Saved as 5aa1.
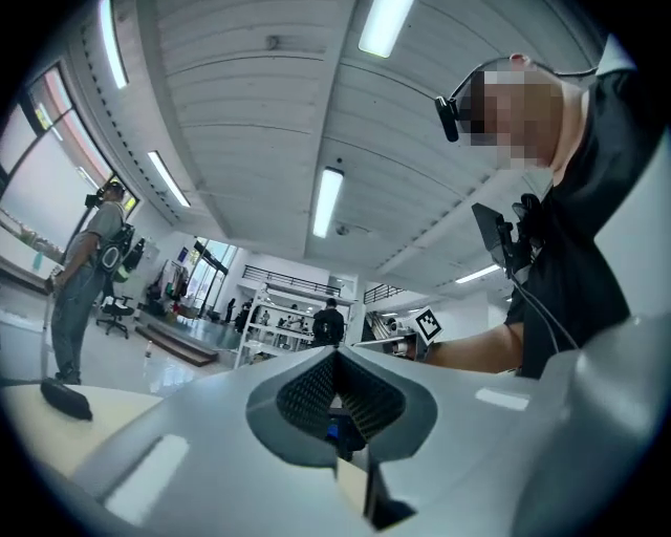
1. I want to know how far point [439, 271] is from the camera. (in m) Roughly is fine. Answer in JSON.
{"value_m": 3.4}
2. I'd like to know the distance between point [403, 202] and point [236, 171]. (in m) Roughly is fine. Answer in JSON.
{"value_m": 2.4}
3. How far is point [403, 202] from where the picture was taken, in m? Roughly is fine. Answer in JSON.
{"value_m": 2.0}
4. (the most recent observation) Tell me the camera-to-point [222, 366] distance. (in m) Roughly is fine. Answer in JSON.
{"value_m": 2.4}
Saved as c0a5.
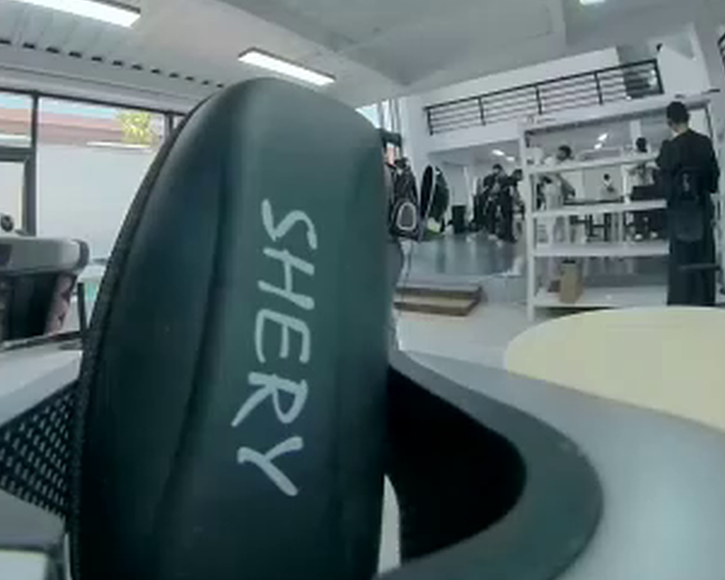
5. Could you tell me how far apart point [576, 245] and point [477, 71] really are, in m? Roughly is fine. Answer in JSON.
{"value_m": 2.2}
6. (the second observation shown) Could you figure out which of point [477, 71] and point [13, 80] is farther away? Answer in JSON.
{"value": "point [477, 71]"}
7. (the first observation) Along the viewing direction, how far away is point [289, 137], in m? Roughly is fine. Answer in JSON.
{"value_m": 1.4}
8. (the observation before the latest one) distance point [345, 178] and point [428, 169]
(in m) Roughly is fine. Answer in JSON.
{"value_m": 1.0}
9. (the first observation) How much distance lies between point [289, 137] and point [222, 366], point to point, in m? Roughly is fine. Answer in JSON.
{"value_m": 3.9}
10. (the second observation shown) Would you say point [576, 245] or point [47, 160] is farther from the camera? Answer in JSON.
{"value": "point [576, 245]"}
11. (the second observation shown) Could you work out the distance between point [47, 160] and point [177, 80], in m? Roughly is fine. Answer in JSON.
{"value_m": 1.8}
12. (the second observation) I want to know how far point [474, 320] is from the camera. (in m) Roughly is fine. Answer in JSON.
{"value_m": 3.9}
